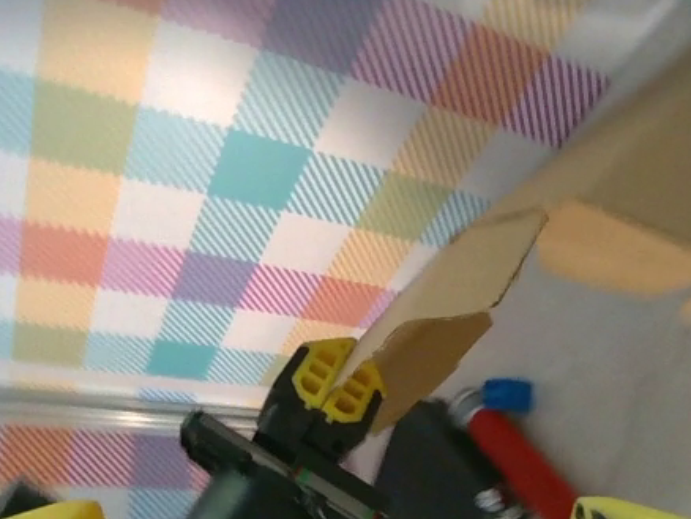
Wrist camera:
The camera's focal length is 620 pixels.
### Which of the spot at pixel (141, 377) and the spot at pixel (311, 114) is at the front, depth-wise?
spot at pixel (311, 114)

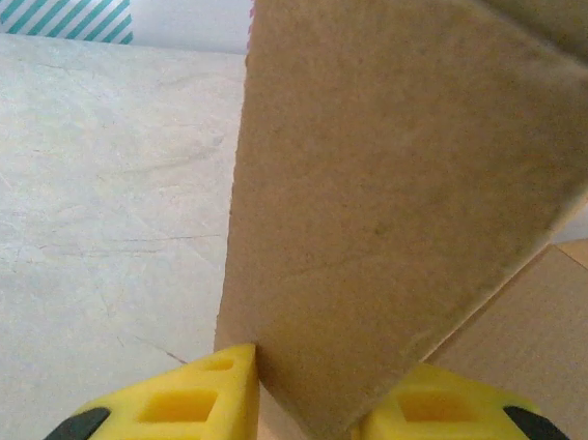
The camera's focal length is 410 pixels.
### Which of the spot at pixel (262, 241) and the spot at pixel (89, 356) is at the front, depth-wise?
spot at pixel (262, 241)

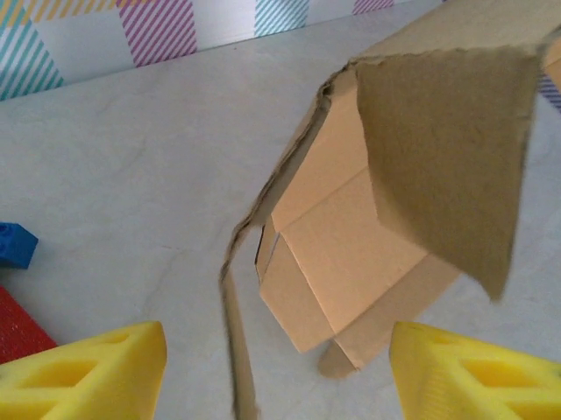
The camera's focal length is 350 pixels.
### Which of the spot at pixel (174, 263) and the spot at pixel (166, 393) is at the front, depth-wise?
spot at pixel (166, 393)

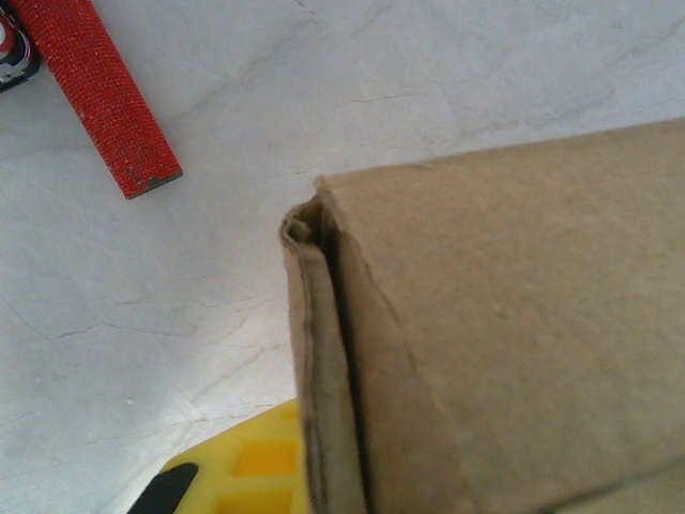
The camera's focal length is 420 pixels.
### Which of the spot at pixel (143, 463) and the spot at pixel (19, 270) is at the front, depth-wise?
spot at pixel (19, 270)

